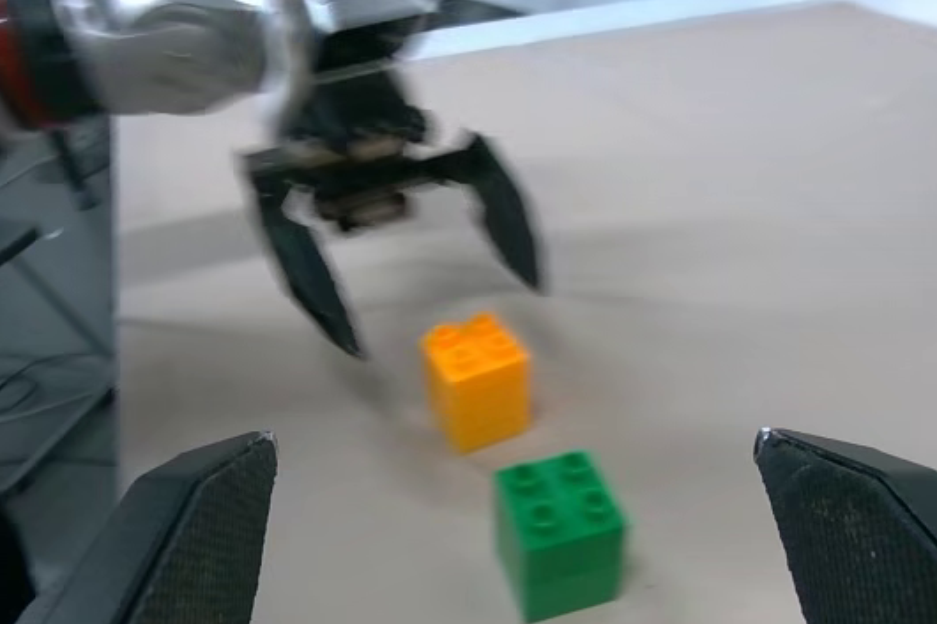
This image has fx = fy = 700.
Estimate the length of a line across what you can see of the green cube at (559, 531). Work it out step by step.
Real size: about 4.5 cm
Endpoints: (540, 461), (581, 608)
Size in the image = sqrt((581 - 540)^2 + (608 - 461)^2) = 153 px
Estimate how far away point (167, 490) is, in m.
0.073
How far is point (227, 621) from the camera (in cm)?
7.9
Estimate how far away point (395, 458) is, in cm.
25.7
